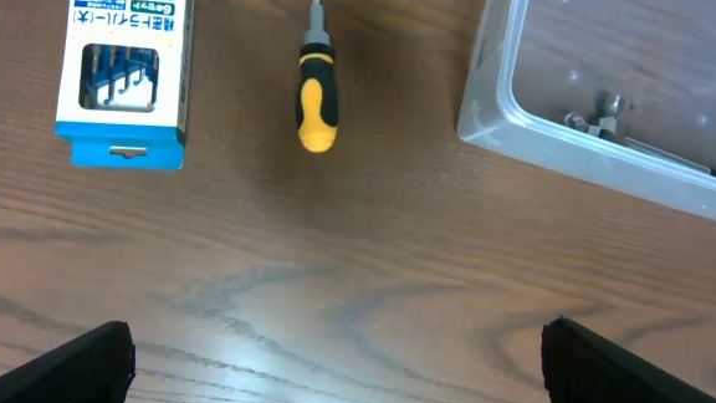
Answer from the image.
### need distance the spot at pixel [256, 29] to the spot at pixel [466, 166]
Report lengths in centimetres.
19 centimeters

### I'd like the distance from the camera to the spot at pixel [35, 302]. Report lengths in centimetres.
26 centimeters

### From the camera, how far is the spot at pixel [653, 266], in centimetres?
33 centimeters

### How far are the spot at pixel [35, 302] and the spot at pixel [653, 266] from each other, in centimetres?
46 centimeters

### So how far away from us is the spot at pixel [81, 291] in this picture, in centimetres?
27 centimeters

### How much distance lies between the spot at pixel [185, 341] and the spot at pixel [81, 291], point to point, in centimetres?
8 centimeters

